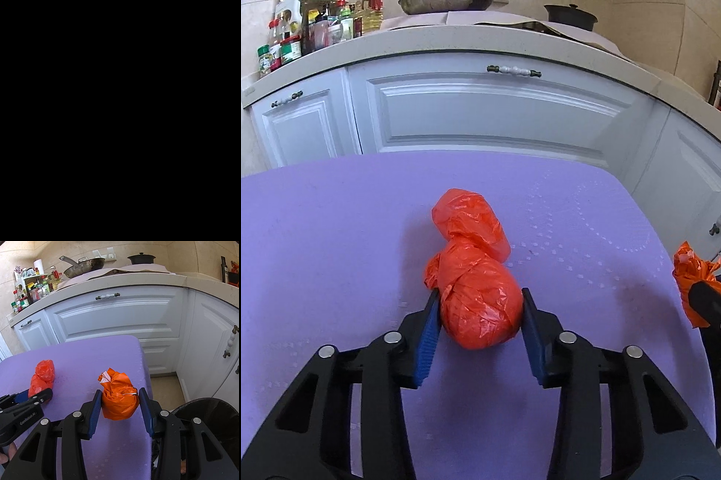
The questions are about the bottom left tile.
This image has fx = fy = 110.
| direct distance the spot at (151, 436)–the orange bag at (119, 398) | 1.8 inches |
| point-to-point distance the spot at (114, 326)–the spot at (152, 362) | 14.6 inches |
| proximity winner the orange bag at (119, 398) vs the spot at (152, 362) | The orange bag at (119, 398) |
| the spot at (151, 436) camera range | 2.5 inches |
